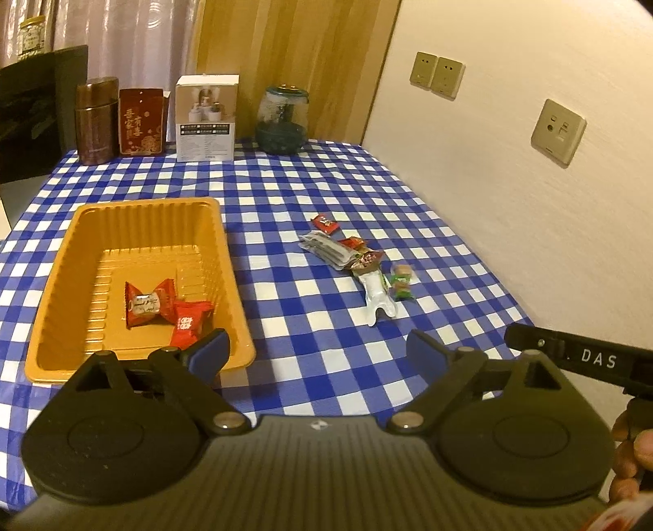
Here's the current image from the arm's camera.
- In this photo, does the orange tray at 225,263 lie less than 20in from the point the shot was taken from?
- Yes
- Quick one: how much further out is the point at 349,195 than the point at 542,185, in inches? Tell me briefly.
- The front-to-back separation from the point at 542,185 back to the point at 349,195 is 9in.
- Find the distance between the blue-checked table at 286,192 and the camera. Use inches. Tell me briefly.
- The blue-checked table at 286,192 lies at roughly 23in from the camera.
